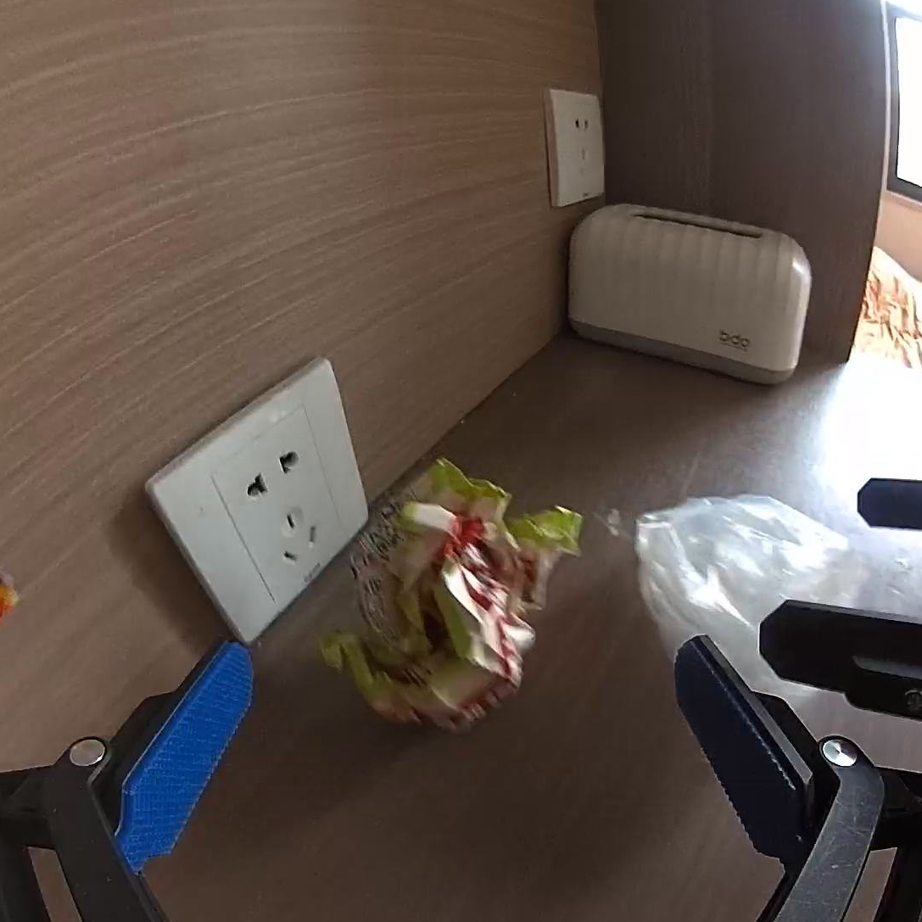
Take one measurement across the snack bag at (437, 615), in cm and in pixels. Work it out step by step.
Physical size ≈ 7.9 cm
Edges: (392, 719), (494, 486)
Size in the image = √((494 - 392)² + (719 - 486)²) = 254 px
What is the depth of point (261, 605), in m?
0.196
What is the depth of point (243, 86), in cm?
11.8
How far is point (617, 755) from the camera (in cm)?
15.2
